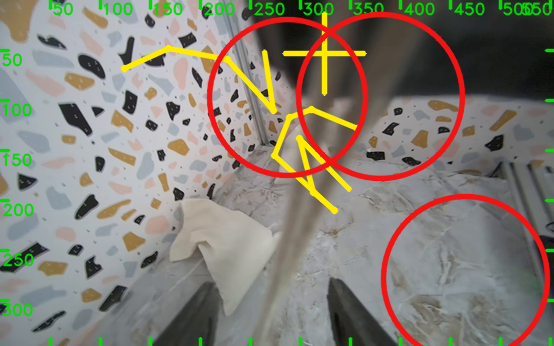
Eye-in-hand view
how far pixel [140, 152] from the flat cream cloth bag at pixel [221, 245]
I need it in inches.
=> Roughly 11.2 inches in a straight line.
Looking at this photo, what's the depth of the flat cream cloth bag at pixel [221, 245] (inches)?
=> The flat cream cloth bag at pixel [221, 245] sits about 15.1 inches away.
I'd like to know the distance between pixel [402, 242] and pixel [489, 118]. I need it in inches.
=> It comes to 14.4 inches.
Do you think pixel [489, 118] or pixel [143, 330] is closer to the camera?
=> Pixel [143, 330], I think.
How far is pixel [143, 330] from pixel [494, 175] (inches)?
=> Approximately 36.0 inches.
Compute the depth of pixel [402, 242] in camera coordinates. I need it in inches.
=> Looks like 16.4 inches.
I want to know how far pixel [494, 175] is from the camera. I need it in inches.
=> Somewhere near 20.4 inches.
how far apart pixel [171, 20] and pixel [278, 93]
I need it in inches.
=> My estimate is 13.6 inches.
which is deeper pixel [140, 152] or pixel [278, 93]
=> I think pixel [278, 93].
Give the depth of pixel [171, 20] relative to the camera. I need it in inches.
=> That's 18.0 inches.
